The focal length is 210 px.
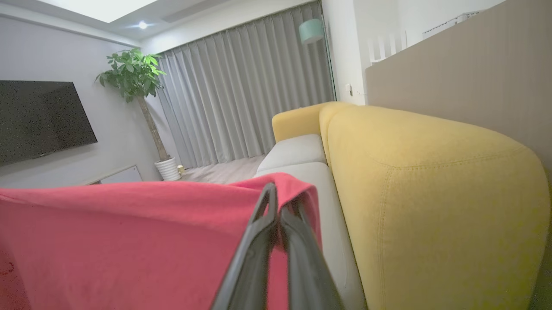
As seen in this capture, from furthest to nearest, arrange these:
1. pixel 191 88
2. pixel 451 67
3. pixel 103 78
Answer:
pixel 191 88 → pixel 103 78 → pixel 451 67

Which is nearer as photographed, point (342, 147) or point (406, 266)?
point (406, 266)

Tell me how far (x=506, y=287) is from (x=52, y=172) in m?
3.195

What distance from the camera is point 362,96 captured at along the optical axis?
1.604 metres

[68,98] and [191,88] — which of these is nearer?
[68,98]

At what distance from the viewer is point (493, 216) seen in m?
0.332

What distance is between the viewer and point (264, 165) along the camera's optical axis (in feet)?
5.658

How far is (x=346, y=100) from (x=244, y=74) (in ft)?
6.286

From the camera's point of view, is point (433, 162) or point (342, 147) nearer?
point (433, 162)

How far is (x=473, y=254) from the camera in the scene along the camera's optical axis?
1.170 ft

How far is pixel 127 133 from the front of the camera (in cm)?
301.2

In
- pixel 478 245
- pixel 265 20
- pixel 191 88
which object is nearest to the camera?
pixel 478 245

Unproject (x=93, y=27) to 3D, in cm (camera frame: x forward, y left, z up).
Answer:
(266.2, 241.6, 191.4)

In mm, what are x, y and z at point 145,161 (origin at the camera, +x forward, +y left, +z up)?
(3246, 2010, 173)

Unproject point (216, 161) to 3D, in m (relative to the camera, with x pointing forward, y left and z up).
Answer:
(4.011, 1.129, 0.212)

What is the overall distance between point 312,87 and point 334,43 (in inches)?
39.02

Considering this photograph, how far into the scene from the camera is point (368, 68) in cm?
139.5

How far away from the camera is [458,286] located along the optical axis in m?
0.383

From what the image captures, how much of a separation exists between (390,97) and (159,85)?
3182mm

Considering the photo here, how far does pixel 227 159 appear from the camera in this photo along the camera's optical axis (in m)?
3.976

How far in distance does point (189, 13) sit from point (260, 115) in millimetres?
1824

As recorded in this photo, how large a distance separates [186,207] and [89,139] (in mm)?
3136

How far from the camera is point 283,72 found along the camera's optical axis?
11.111ft
